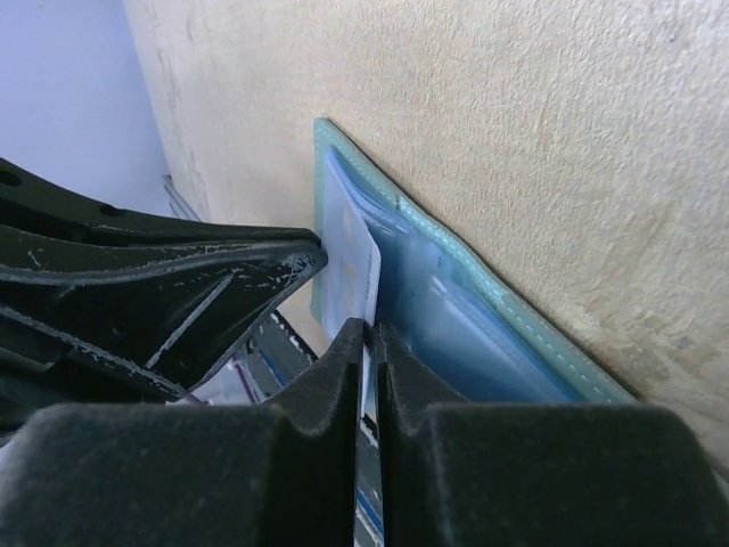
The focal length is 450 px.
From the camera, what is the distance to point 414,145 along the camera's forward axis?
12.1 centimetres

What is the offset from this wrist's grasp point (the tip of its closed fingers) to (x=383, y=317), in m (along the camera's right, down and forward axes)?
(0.005, -0.003, 0.003)

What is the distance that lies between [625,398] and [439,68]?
8.1 cm

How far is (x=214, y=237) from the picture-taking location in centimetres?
16.9

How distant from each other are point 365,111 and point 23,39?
61.0 centimetres

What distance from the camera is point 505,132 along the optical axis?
9.3 centimetres

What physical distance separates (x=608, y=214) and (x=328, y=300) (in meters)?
0.135

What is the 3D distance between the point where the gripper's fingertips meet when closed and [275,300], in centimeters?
5.0

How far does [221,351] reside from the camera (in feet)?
0.598

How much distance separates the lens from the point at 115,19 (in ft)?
1.844

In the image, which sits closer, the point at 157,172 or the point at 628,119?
the point at 628,119

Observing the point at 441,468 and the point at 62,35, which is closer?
the point at 441,468

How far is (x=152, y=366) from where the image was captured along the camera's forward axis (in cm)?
16.9

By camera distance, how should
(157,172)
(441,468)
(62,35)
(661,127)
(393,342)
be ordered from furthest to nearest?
(157,172), (62,35), (393,342), (661,127), (441,468)

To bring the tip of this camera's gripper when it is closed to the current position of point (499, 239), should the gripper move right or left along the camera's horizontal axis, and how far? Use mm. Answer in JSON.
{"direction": "right", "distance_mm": 31}

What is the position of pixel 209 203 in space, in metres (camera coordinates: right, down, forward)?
(-0.157, -0.073, 0.429)

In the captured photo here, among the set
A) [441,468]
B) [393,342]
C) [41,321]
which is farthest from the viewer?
[41,321]

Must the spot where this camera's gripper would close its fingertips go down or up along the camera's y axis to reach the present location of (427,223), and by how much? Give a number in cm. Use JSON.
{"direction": "up", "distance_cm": 3.1}

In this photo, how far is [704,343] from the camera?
0.071 metres

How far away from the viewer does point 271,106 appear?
0.673ft

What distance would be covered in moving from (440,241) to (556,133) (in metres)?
0.043

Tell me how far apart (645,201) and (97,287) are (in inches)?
6.32

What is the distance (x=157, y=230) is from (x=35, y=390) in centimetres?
6.7

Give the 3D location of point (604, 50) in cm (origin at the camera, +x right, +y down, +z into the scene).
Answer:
(3.7, -3.7, 7.1)

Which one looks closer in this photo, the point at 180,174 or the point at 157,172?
the point at 180,174

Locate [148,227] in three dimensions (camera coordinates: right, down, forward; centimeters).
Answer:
(-8.3, -1.9, 16.5)

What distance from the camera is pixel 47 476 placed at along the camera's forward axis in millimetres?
31
